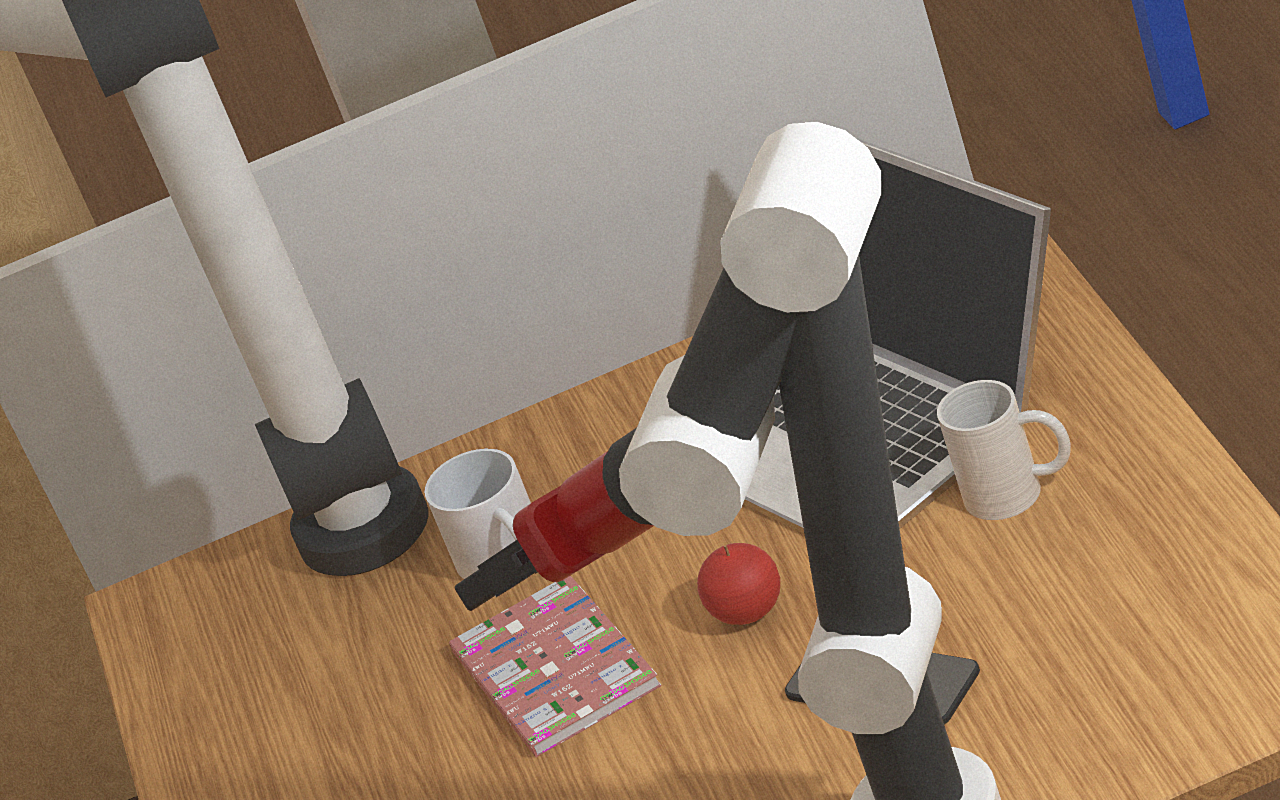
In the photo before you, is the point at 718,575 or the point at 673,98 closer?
the point at 718,575

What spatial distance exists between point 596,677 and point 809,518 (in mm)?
494

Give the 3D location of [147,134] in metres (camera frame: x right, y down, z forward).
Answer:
(-0.411, -0.222, 2.863)

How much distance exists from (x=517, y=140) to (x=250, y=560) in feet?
1.60

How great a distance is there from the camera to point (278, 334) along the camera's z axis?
295.9cm

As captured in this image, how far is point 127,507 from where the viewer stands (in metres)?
3.38

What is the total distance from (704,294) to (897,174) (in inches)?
17.96

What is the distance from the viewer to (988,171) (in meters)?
4.65

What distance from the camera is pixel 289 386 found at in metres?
2.99

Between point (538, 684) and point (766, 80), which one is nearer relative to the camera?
point (538, 684)

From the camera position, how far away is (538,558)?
2.44m

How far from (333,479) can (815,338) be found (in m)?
0.84

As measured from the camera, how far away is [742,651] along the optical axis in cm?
284.0

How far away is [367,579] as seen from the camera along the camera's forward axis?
3.07 meters

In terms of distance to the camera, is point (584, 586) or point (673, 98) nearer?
point (584, 586)

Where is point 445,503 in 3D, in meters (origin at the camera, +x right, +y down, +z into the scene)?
(-0.172, 0.091, 3.032)

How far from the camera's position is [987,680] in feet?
8.94
